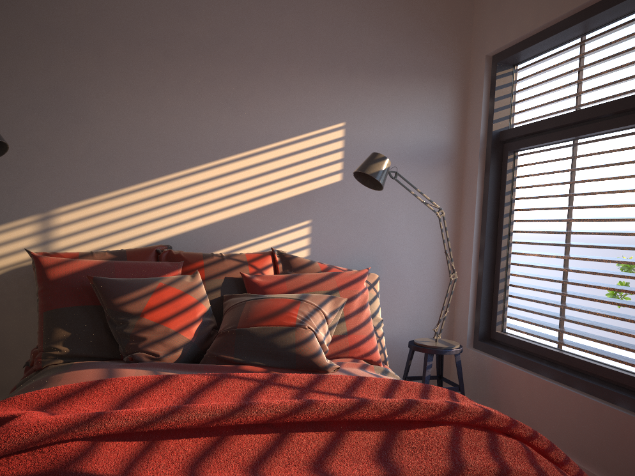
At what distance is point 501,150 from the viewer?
12.3 feet

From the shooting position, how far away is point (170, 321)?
2.64 metres

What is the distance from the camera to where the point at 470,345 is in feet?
12.5

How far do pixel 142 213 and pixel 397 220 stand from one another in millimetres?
1648

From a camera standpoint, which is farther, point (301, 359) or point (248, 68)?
point (248, 68)

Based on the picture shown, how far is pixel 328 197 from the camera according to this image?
3707 mm

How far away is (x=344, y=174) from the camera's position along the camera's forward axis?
3733mm

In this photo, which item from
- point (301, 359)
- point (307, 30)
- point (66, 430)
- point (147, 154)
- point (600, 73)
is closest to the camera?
point (66, 430)

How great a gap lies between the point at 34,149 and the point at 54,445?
7.46ft

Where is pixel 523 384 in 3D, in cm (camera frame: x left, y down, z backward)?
(-117, 83, -317)

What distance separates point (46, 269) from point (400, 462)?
6.60ft

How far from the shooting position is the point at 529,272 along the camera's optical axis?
136 inches

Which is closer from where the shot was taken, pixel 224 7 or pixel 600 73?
pixel 600 73

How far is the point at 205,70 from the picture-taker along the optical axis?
348 cm

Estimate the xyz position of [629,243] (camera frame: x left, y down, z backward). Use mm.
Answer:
(-1508, 28, -2732)

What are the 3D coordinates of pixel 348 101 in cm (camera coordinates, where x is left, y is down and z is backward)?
(-20, -89, -373)

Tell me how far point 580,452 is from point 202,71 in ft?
9.69

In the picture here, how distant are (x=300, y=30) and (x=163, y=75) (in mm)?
901

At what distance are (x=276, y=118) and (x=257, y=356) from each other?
66.2 inches

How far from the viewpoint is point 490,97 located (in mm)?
3773

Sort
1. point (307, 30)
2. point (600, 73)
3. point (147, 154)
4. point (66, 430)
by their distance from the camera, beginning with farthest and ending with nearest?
point (307, 30) > point (147, 154) > point (600, 73) > point (66, 430)

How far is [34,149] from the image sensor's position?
325cm

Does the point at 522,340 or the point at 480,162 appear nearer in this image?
the point at 522,340
